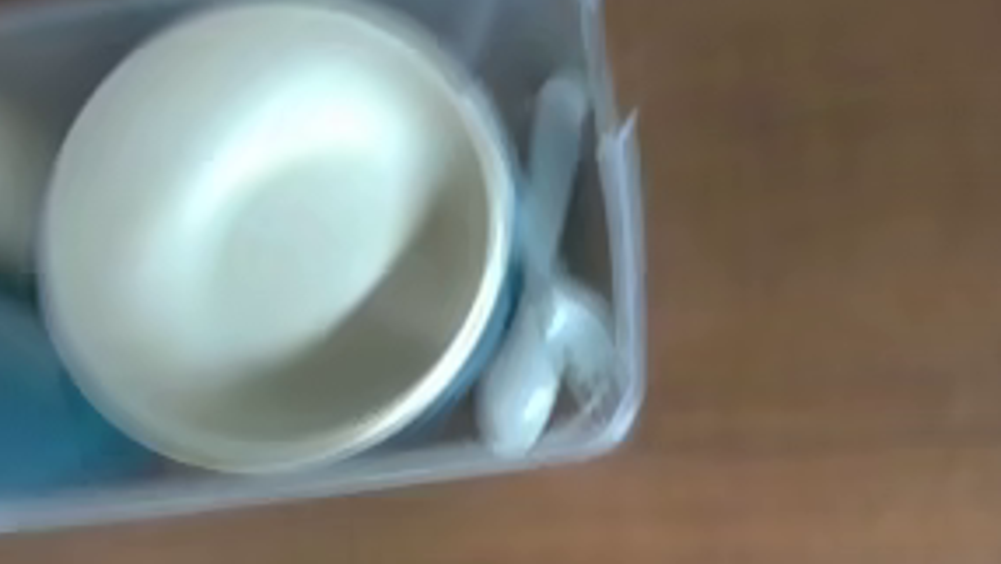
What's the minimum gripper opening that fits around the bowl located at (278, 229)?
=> 0.170 metres
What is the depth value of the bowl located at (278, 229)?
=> 0.466 metres
